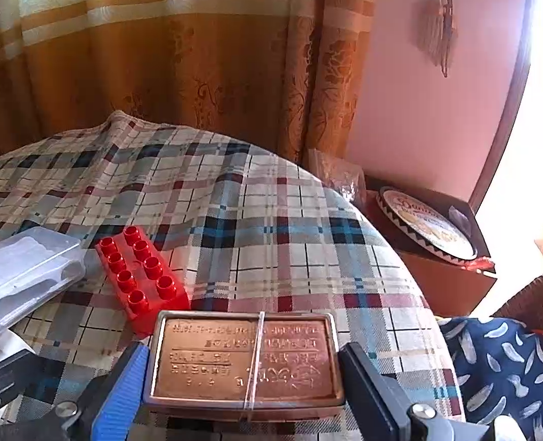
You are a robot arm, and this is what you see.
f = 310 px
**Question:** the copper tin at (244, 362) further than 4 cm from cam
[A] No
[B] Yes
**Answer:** B

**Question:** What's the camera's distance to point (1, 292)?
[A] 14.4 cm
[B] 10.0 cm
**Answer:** B

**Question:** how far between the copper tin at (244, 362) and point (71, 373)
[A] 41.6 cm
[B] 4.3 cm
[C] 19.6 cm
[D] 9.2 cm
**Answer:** D

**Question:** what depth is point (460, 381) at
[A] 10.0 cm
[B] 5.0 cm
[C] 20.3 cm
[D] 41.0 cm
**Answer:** C

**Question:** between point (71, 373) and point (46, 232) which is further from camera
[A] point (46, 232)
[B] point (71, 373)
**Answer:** A

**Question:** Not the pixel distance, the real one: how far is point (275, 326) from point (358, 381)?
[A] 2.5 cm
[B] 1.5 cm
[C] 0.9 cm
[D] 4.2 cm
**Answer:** D

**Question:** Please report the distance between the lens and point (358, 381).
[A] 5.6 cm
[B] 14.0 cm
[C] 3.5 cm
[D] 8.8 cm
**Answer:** D

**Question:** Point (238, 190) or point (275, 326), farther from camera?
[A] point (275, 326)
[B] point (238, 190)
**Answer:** B

